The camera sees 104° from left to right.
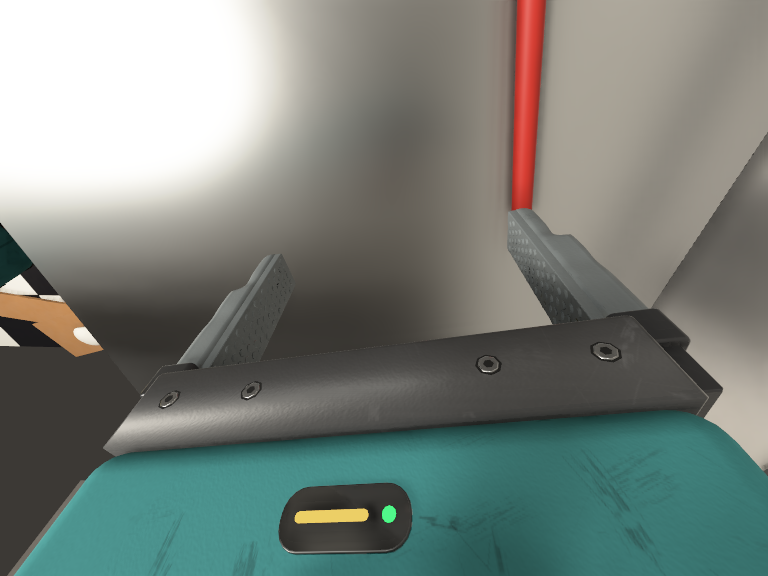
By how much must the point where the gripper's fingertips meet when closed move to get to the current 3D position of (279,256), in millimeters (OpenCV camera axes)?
(-57, 3, 0)

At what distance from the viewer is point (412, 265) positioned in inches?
11.91

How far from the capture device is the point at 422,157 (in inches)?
9.54

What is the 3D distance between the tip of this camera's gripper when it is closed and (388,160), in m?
0.13

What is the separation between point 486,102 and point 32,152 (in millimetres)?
371

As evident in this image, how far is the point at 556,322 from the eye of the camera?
0.331 ft

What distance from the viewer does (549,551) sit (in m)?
0.04

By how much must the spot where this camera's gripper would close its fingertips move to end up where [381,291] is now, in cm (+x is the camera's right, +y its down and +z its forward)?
(-0.7, 2.3, 17.2)

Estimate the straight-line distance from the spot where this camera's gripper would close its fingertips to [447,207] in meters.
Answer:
0.14

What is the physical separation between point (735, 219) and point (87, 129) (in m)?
0.58

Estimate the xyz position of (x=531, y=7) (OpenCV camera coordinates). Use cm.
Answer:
(8.6, -16.4, 17.6)

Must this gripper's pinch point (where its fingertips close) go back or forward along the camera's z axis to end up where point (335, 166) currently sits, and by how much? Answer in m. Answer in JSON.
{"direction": "forward", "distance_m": 0.098}

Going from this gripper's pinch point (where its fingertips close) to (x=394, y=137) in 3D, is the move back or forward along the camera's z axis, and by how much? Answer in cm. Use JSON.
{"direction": "forward", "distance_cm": 8.3}

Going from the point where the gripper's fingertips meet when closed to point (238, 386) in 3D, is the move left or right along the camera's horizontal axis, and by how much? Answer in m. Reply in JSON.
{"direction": "left", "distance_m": 0.037}

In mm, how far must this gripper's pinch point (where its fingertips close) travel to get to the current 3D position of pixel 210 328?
86

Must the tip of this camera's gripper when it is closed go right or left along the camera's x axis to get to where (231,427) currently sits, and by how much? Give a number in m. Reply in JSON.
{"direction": "left", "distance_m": 0.034}

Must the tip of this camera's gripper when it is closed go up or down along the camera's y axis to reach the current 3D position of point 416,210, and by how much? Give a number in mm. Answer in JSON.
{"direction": "up", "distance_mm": 50}

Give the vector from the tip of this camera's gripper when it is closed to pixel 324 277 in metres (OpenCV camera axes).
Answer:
(-0.066, 0.008, 0.164)

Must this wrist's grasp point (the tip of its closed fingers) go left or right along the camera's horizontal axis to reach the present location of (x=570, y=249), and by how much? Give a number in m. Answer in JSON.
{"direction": "right", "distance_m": 0.059}

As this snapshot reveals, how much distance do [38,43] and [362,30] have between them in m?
0.23
